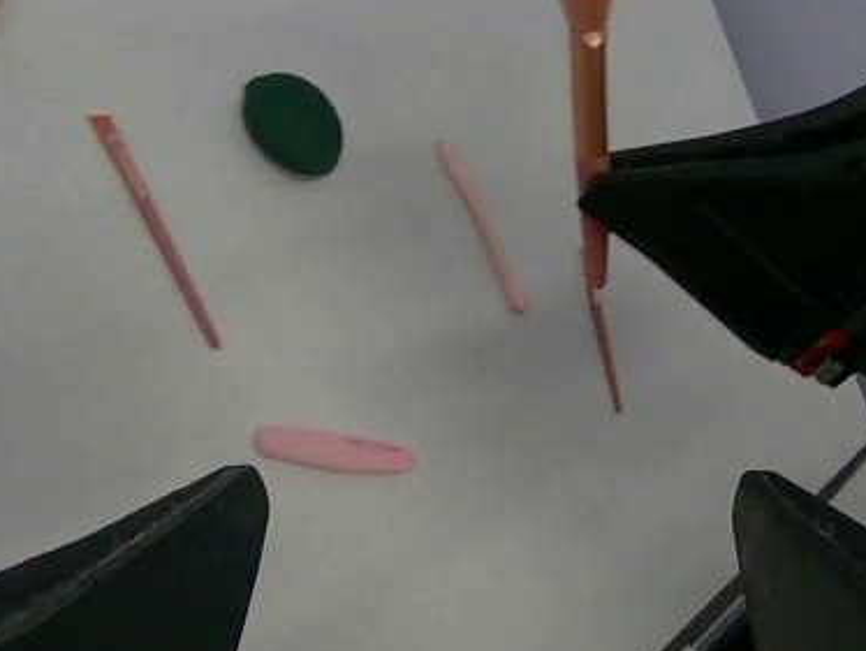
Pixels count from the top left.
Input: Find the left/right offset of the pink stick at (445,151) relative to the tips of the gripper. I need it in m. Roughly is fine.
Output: Left 0.04 meters
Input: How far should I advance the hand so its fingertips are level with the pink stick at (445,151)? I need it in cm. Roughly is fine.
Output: 33 centimeters
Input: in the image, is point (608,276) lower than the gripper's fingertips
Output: No
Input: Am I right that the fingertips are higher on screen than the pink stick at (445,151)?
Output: No
